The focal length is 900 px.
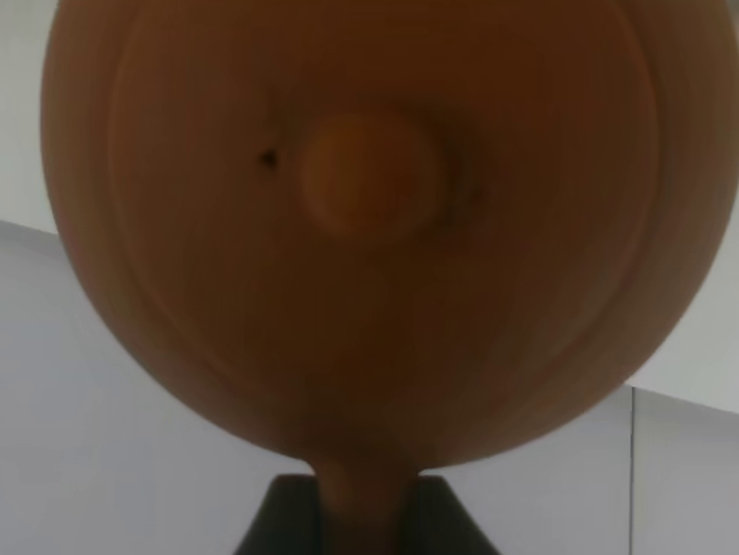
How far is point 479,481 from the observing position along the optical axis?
0.400 meters

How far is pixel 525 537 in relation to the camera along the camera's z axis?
0.392 metres

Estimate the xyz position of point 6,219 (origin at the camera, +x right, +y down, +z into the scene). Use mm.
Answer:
(-141, -23, 351)

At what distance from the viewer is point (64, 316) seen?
0.368 metres

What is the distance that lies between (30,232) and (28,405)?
0.071 metres

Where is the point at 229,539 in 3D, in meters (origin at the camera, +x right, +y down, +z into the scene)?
(-0.059, 0.110, 0.383)

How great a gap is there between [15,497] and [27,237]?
10.7 centimetres

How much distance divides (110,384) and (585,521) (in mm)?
209

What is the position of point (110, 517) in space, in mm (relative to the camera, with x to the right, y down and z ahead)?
(-108, 100, 378)

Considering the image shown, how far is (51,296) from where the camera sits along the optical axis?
36.6 centimetres

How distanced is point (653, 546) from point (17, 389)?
10.77 inches

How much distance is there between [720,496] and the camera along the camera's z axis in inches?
15.25

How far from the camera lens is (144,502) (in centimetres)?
38.0

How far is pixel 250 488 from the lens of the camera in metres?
0.384

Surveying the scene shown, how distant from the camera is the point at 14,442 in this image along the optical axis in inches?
14.65

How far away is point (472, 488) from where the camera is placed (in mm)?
400
